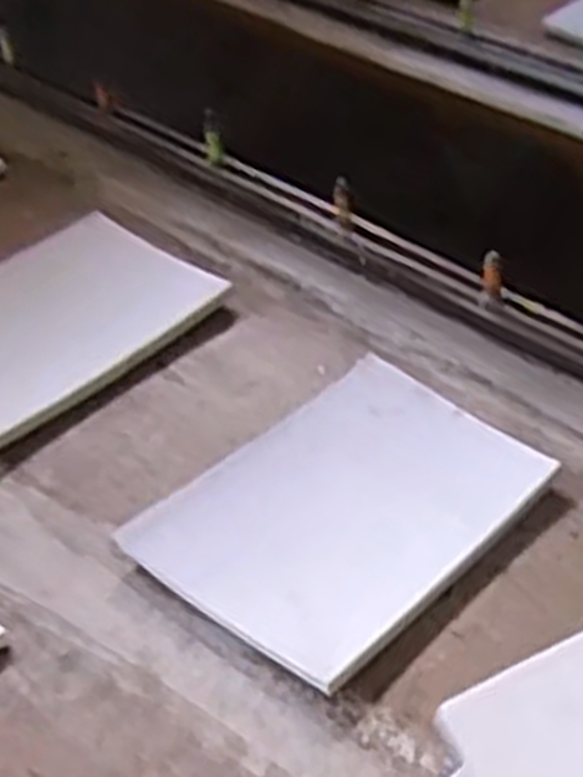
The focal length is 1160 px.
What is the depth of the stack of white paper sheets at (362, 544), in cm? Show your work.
Endpoints: (441, 395), (215, 623)
Actual size ≈ 24.3 cm
Size in the image = √((441 - 215)² + (623 - 395)²) = 321 px
Distance from the camera = focal length × actual size / size in the image = 1160 × 24.3 / 321 = 87.8 cm
